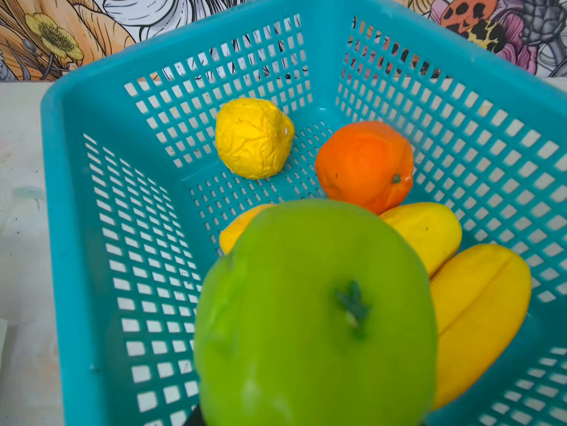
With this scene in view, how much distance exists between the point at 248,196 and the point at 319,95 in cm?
13.9

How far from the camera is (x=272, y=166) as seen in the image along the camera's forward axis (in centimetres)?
22.6

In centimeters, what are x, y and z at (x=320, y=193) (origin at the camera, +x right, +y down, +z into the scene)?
(3.7, -1.6, 24.0)

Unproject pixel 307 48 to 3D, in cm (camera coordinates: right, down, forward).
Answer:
(2.6, -15.4, 25.7)

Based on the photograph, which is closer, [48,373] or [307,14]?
[48,373]

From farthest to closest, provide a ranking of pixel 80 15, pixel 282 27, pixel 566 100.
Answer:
pixel 80 15 → pixel 282 27 → pixel 566 100

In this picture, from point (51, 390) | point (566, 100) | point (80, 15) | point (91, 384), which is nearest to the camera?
point (91, 384)

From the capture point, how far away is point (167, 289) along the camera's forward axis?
0.515ft

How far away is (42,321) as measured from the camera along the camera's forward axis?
22.2cm

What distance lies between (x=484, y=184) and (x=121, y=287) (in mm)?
238

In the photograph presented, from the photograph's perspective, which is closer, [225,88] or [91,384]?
[91,384]

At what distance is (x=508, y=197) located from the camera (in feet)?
0.509

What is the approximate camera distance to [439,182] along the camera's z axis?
19.7 centimetres

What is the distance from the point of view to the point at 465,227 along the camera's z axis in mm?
189

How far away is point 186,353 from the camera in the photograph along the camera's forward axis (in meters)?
0.136

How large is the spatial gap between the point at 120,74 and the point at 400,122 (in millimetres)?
231

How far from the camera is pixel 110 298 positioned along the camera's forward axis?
0.388 ft

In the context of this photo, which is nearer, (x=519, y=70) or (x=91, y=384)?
(x=91, y=384)

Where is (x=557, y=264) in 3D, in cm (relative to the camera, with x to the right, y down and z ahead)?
(17.4, 3.0, 14.1)

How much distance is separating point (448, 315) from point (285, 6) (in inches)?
10.41

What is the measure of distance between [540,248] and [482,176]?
0.183ft

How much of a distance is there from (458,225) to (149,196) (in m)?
0.237

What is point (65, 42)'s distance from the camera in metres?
0.401
